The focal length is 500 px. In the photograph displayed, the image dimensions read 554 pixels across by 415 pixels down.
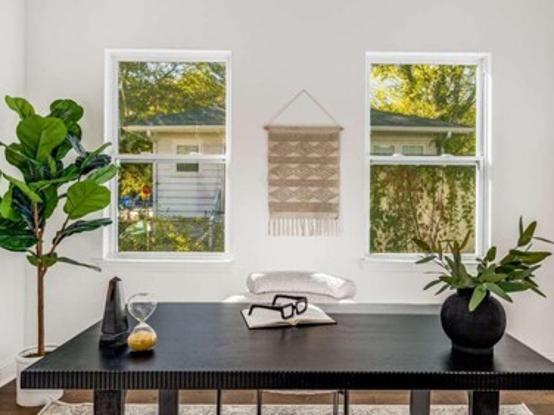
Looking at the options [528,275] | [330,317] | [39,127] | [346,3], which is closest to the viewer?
[528,275]

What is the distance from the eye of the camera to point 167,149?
3.71 metres

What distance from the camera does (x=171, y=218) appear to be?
372 centimetres

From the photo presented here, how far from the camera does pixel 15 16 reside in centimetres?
351

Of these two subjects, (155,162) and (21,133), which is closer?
(21,133)

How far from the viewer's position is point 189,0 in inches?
140

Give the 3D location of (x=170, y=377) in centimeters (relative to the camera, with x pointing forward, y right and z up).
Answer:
(135, -28, -45)

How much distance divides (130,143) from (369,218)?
184cm

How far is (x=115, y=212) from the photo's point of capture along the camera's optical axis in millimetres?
3743

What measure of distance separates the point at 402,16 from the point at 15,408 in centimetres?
354

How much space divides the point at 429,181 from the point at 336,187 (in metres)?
0.70

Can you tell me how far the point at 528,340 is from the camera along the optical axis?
348 cm

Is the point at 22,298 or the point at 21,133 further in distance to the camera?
the point at 22,298

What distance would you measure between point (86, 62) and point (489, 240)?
3161 mm

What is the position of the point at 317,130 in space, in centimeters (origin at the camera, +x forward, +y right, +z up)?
(352, 29, 55)

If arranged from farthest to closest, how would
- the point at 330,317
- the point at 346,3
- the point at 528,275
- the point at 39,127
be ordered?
the point at 346,3
the point at 39,127
the point at 330,317
the point at 528,275

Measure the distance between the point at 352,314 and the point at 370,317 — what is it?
0.30 feet

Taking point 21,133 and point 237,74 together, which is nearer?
point 21,133

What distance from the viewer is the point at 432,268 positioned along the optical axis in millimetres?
3606

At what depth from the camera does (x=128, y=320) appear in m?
1.91

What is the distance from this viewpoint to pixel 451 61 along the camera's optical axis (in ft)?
11.7

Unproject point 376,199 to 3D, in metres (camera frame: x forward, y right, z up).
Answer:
(3.62, 0.73, 0.06)

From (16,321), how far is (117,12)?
7.50 feet
